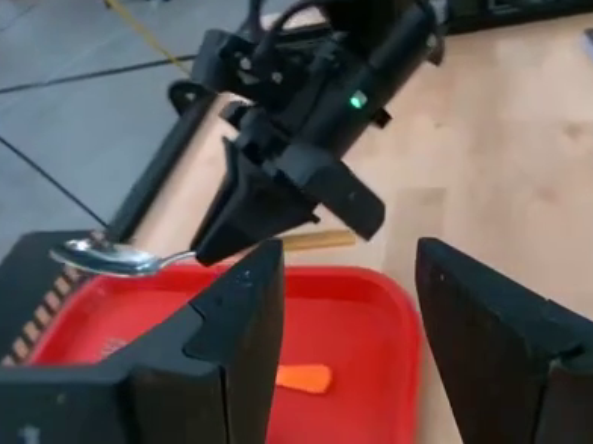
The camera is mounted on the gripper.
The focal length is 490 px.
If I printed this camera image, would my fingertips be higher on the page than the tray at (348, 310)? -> yes
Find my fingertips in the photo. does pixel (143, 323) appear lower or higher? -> lower
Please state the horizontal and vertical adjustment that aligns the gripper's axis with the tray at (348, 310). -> 0.8 inches to the right, 7.5 inches down
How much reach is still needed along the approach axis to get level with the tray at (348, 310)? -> 9.9 inches
